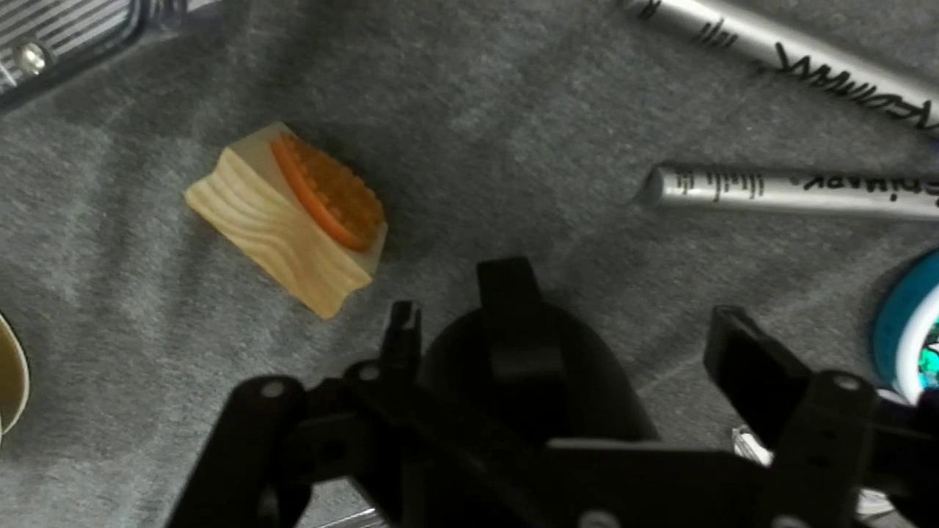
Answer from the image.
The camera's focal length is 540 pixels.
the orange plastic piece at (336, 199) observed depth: 6.3 inches
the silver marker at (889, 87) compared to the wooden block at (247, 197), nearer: the wooden block
